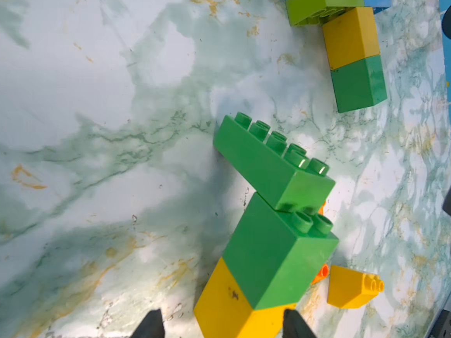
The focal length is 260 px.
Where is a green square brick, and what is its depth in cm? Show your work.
Position in the image: (281, 245)
Opposite edges: (250, 305), (299, 212)
Apparent size = sqrt((299 - 250)^2 + (305 - 212)^2) = 105 px
Actual size ≈ 4.3 cm
Distance = focal length * actual size / apparent size = 260 * 4.3 / 105 = 10.6 cm
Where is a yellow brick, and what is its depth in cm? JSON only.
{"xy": [240, 330], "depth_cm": 11.6}
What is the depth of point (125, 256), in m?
0.127
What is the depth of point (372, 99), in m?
0.224
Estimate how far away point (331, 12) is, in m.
0.213
